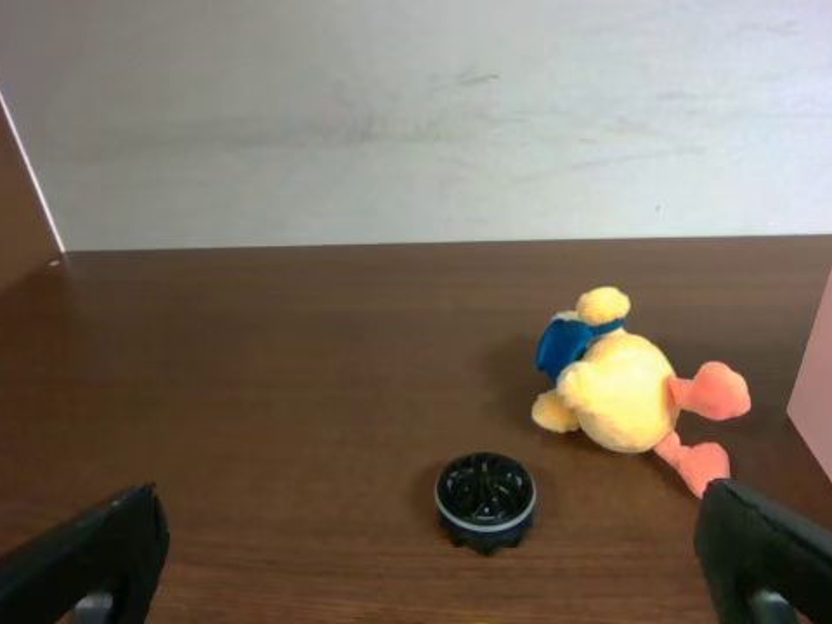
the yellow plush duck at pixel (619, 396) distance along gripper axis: 18.4 centimetres.
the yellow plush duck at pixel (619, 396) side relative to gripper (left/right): Right.
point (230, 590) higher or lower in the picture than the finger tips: Lower.
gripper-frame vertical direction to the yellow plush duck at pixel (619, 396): Down.
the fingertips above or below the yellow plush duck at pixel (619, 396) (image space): Below.
